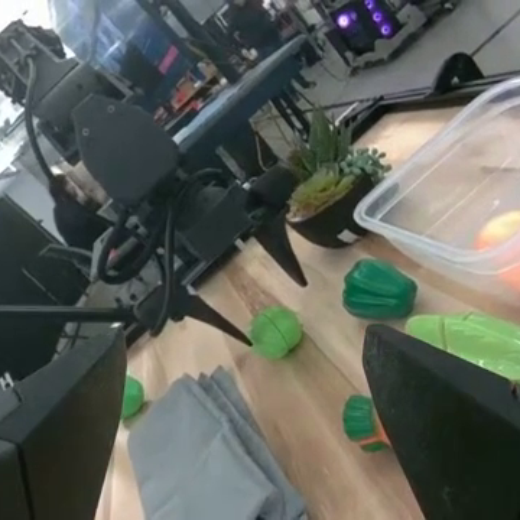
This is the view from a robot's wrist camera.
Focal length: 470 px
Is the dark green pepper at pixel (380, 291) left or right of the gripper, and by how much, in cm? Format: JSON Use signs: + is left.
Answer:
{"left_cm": -12.4}
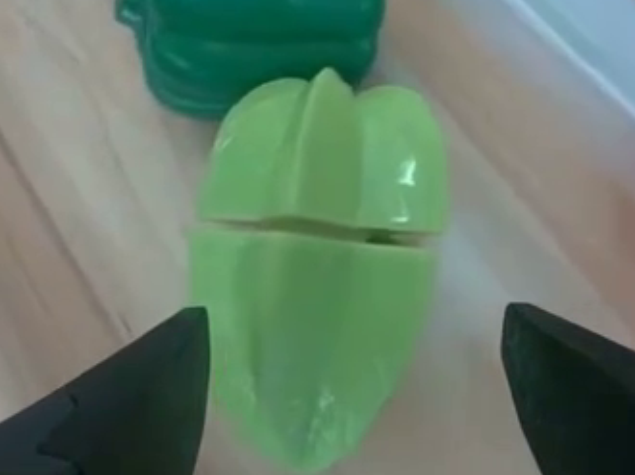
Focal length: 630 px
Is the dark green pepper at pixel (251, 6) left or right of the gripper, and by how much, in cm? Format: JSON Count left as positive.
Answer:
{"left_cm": 2.0}
